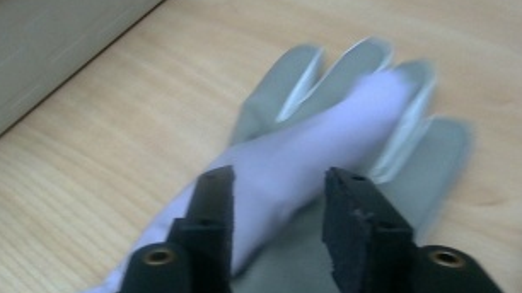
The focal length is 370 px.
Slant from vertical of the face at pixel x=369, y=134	47 degrees
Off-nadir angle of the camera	36 degrees
